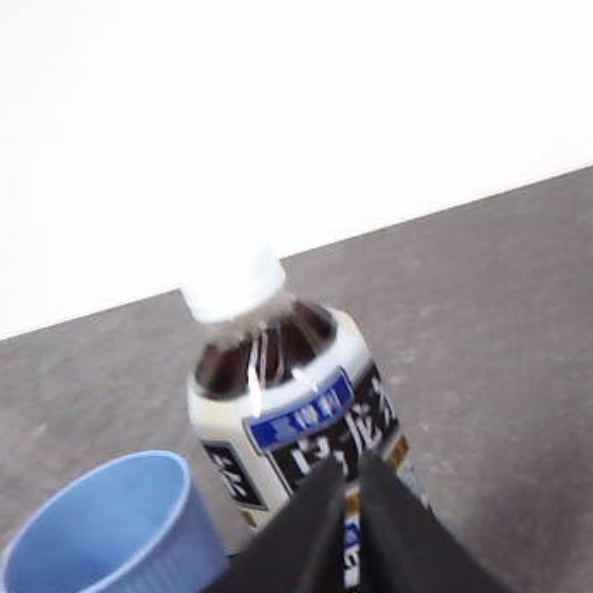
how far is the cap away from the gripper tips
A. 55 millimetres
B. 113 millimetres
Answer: B
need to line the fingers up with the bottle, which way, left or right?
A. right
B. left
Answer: B
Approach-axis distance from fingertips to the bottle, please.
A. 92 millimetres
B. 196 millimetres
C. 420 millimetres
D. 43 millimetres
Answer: A
